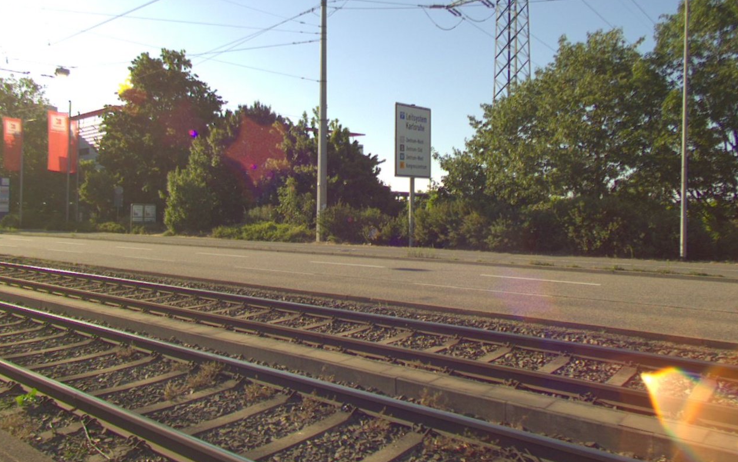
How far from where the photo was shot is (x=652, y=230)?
66.4 feet

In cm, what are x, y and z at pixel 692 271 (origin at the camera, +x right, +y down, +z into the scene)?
(827, 97, 1607)

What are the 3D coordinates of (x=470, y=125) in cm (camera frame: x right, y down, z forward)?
(525, -539, 3092)

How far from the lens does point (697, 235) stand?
19.5 metres

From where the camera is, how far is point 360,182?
33.3 metres

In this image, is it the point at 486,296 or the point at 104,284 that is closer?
the point at 486,296

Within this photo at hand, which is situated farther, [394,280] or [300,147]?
[300,147]

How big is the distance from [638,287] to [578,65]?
1609 centimetres

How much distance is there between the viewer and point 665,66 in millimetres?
26638

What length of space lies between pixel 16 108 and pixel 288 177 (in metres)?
39.9

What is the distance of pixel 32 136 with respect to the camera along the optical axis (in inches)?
2140

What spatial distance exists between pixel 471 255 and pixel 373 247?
201 inches

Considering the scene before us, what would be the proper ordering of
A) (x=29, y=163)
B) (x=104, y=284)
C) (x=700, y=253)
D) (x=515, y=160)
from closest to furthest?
(x=104, y=284) → (x=700, y=253) → (x=515, y=160) → (x=29, y=163)

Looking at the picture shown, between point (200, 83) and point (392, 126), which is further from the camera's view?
point (200, 83)

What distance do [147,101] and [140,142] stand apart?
3159 mm

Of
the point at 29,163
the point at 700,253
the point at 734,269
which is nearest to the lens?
the point at 734,269

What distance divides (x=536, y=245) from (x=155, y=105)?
32155mm

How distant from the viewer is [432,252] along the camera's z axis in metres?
20.4

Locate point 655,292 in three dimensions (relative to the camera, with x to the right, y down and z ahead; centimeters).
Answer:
(559, 115, 1223)

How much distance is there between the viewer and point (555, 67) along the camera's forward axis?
2779 cm

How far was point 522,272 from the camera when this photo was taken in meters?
16.4

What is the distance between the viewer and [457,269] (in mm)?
16850

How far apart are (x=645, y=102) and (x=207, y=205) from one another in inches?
927
